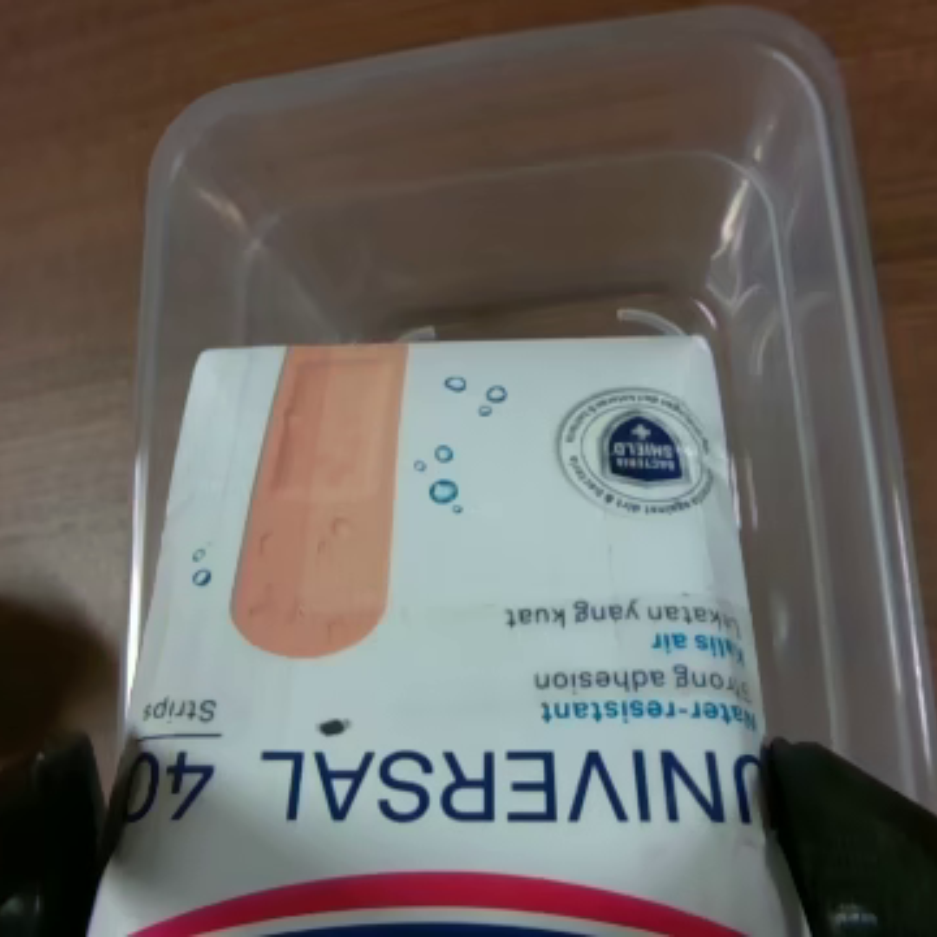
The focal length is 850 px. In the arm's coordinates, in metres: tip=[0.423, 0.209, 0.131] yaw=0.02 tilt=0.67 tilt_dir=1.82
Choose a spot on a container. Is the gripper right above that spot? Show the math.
Container: at (579, 180)
Spot straight below the gripper: (451, 775)
Gap right in the picture ≈ 0.013 m
Gap up in the picture ≈ 0.122 m
Picture right, in the arm's axes = (cos(yaw), sin(yaw)) = (cos(0.02), sin(0.02)) = (1.000, 0.020)
Picture up, in the arm's axes = (-sin(yaw), cos(yaw)) = (-0.020, 1.000)
Move = gap right × picture right + gap up × picture up = 0.013 × (1.000, 0.020) + 0.122 × (-0.020, 1.000) = (0.011, 0.122) m
Target = tip + move = (0.423, 0.209) + (0.011, 0.122) = (0.434, 0.331) m
Length of the move = √(0.011² + 0.122²) = 0.122 m
Lined up (within 0.02 m)? 0.122 ≥ 0.02, so no
